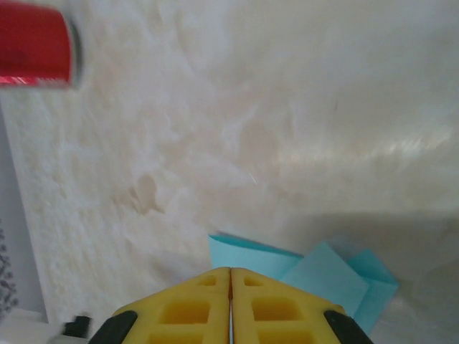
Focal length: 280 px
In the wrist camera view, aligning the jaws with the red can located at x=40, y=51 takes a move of 14.0 cm to the left and 6.5 cm up.
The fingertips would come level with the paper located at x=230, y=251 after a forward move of 4.0 cm.
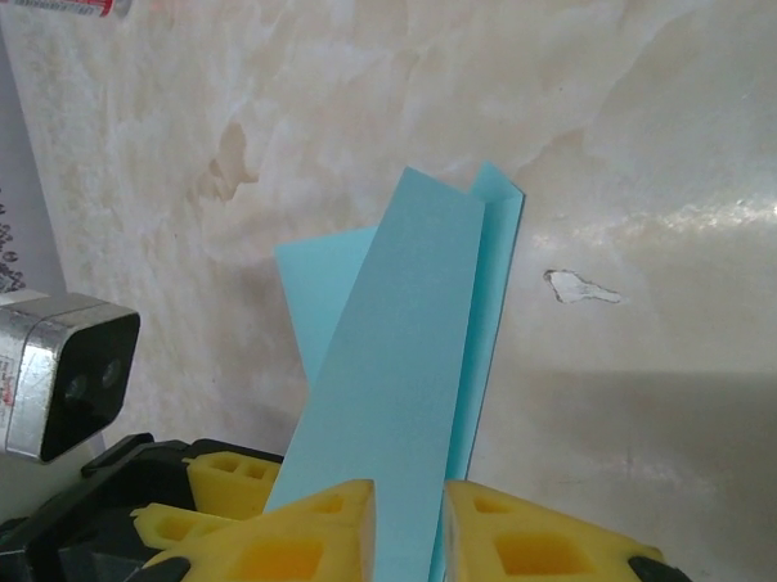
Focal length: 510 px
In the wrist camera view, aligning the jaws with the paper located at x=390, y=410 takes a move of 0.4 cm to the left and 0.1 cm up.
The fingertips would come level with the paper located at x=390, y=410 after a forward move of 2.7 cm.
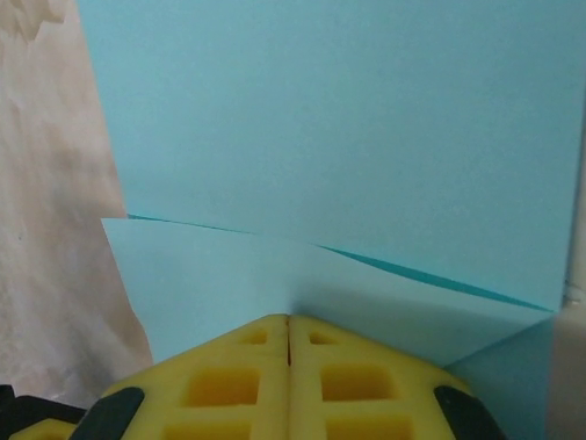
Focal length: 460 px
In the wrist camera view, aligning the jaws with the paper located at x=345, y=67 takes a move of 0.9 cm to the right and 5.5 cm up.
